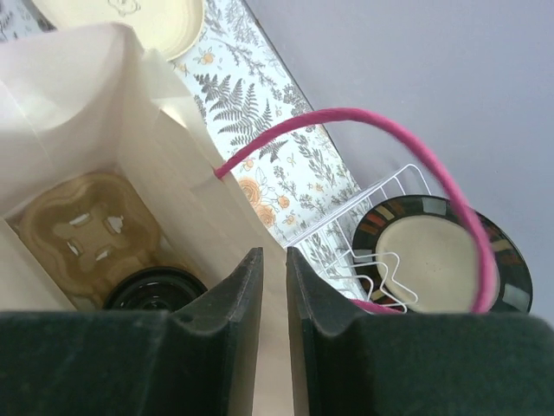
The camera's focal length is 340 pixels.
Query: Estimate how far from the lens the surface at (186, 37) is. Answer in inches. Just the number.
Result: 17.3
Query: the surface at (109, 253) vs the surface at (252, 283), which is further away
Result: surface at (109, 253)
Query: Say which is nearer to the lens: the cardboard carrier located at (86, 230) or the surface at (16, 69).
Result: surface at (16, 69)
